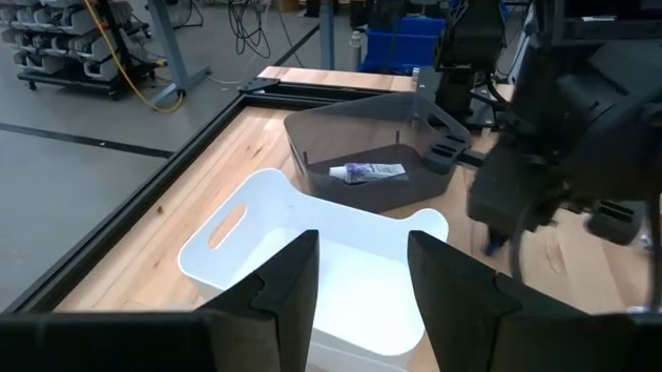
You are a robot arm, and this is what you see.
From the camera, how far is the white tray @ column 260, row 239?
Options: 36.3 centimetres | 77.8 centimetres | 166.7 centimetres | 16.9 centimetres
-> 36.3 centimetres
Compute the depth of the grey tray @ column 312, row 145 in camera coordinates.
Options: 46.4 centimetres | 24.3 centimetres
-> 46.4 centimetres
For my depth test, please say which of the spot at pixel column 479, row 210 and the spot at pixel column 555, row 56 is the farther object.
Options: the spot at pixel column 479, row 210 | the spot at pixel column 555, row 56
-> the spot at pixel column 479, row 210
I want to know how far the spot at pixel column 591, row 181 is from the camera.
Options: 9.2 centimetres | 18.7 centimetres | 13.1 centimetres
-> 18.7 centimetres
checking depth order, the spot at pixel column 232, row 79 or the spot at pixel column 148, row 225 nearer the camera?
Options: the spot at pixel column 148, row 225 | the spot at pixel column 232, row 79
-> the spot at pixel column 148, row 225
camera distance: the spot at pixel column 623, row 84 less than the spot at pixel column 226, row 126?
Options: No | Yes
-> Yes
